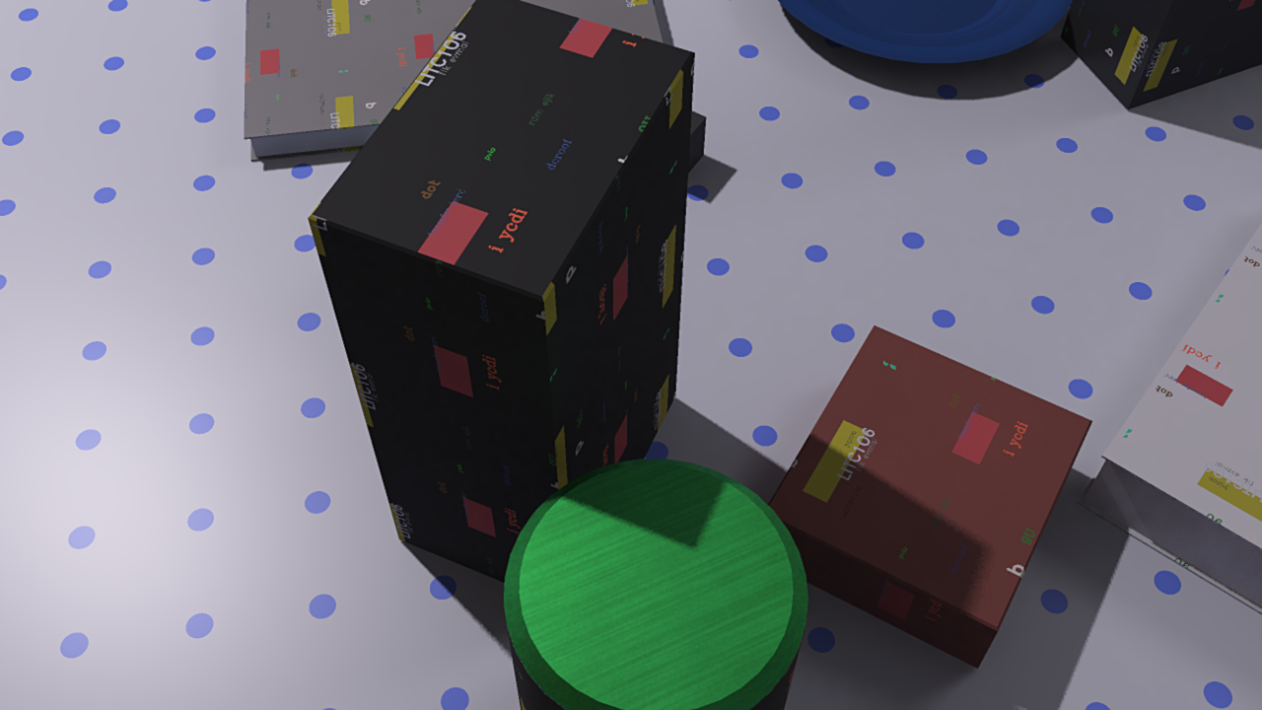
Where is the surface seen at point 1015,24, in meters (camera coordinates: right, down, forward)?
(0.168, -0.145, 0.590)

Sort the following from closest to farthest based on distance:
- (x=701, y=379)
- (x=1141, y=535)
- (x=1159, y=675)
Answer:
(x=1159, y=675) → (x=1141, y=535) → (x=701, y=379)

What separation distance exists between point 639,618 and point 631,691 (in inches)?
0.71

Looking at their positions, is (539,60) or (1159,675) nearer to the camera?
(539,60)

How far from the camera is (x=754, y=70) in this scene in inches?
23.23

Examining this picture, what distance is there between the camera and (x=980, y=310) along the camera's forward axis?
0.51 m

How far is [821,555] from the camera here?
0.43 metres

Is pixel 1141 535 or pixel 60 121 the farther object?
pixel 60 121

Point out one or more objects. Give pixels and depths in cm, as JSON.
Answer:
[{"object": "box", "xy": [513, 269], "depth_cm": 31.2}]

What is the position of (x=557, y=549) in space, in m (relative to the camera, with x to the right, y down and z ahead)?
(-0.018, 0.048, 0.330)

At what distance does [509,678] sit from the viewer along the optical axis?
1.399 feet

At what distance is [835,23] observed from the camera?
1.934 feet

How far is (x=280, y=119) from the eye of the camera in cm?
55.2

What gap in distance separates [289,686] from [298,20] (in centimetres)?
30.0

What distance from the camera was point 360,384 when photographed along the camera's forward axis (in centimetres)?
37.8

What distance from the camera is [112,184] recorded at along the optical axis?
1.800 ft

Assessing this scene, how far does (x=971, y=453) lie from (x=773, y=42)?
0.24m

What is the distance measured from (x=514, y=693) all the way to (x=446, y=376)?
12.3cm
